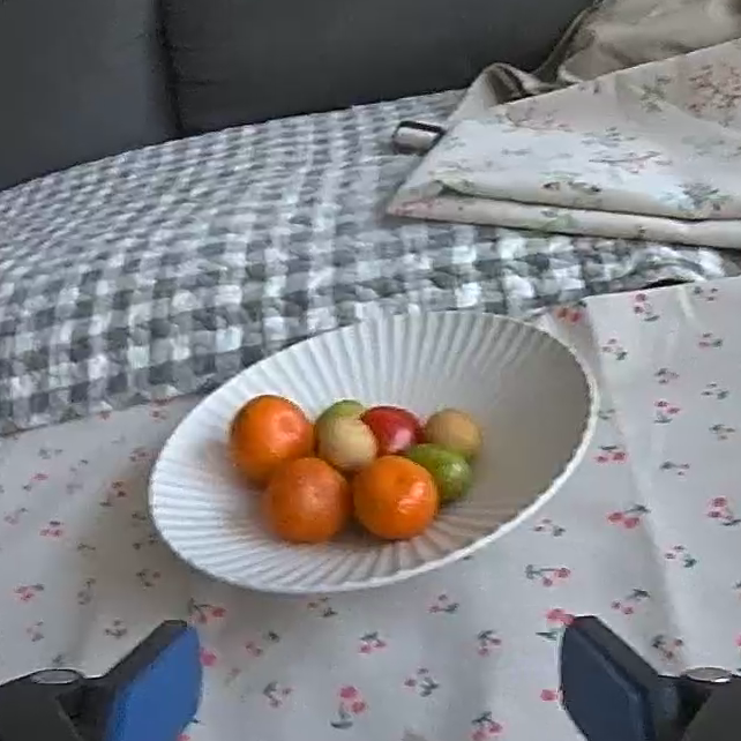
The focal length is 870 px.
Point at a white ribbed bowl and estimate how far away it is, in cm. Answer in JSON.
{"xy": [525, 388], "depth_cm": 42.4}
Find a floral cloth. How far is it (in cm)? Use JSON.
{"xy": [717, 143], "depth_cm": 56.4}
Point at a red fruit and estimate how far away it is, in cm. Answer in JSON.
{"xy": [396, 429], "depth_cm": 41.1}
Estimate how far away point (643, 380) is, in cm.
44.9
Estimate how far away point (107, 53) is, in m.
0.970
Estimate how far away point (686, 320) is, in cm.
46.3
